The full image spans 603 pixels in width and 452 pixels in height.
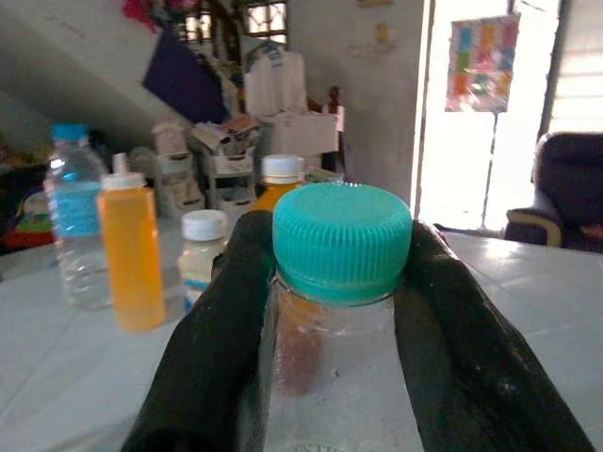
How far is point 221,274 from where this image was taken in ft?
0.228

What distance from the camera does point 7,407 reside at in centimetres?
30.3

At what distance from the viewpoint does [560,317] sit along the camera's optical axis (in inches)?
17.38

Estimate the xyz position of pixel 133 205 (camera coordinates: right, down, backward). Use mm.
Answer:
(-164, -15, -369)

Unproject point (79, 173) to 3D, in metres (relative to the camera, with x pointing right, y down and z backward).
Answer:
(-0.242, -0.052, -0.411)

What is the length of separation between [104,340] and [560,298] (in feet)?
1.802

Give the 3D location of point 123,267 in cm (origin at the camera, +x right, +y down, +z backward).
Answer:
(-17.6, 4.6, -37.4)

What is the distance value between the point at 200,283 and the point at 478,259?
481mm

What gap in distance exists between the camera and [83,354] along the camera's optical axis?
0.369 m

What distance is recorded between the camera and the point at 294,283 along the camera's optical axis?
0.251 feet

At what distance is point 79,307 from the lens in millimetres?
439

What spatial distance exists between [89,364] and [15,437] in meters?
0.082

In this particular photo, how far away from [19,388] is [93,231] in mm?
167

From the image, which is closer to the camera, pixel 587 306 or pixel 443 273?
pixel 443 273

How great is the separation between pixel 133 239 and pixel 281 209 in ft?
1.105

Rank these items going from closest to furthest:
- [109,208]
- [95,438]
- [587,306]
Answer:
1. [95,438]
2. [109,208]
3. [587,306]

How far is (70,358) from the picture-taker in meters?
0.365

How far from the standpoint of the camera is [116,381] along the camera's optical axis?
1.082ft

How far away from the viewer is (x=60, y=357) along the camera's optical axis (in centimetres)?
36.5

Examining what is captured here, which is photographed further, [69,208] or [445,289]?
[69,208]

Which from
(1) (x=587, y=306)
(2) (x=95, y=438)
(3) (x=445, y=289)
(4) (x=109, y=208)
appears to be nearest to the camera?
(3) (x=445, y=289)

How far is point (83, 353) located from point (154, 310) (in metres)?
0.075

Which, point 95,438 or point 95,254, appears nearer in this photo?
point 95,438
